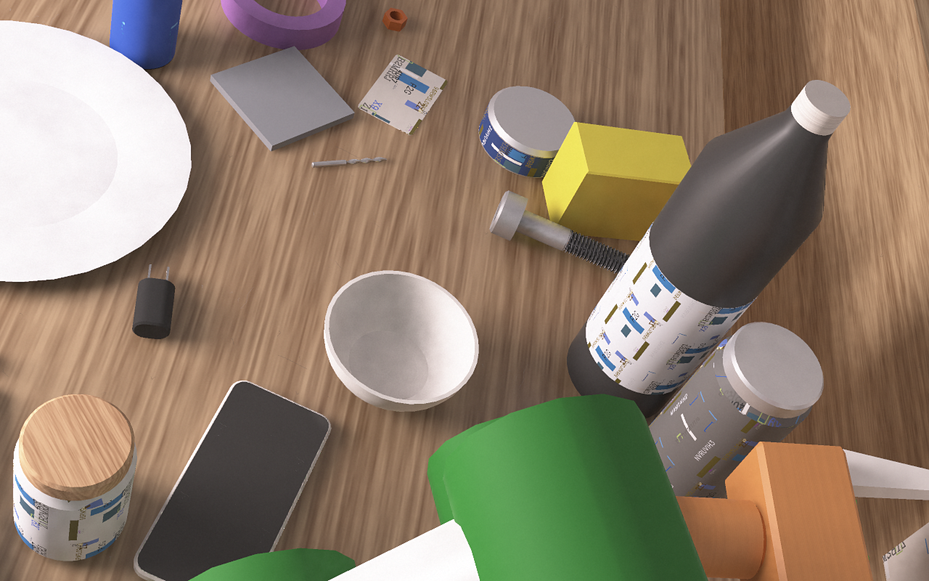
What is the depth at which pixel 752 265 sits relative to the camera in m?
0.740

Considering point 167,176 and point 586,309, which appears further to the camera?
point 586,309

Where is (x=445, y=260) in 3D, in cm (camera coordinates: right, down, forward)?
(-1.5, -2.4, 93.5)

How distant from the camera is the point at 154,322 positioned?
2.612 ft

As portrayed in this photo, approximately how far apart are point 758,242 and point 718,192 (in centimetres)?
4.0

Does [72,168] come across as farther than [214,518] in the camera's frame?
Yes

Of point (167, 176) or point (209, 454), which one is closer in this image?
point (209, 454)

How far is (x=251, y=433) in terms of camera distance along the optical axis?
2.565 feet

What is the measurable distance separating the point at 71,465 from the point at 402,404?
23.2cm

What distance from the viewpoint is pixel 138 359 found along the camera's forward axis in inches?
31.43

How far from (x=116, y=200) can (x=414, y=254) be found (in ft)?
0.762

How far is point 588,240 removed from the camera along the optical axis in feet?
3.143

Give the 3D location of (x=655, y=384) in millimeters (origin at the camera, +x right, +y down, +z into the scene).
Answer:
(141, 69, 853)

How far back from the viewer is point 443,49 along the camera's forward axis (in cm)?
108.6

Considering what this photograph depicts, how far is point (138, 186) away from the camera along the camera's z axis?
2.861 feet

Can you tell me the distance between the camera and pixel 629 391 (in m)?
0.864

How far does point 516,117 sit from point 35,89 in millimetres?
395

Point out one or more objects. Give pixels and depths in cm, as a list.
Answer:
- plug (154, 307): 80.3 cm
- tile (281, 97): 97.6 cm
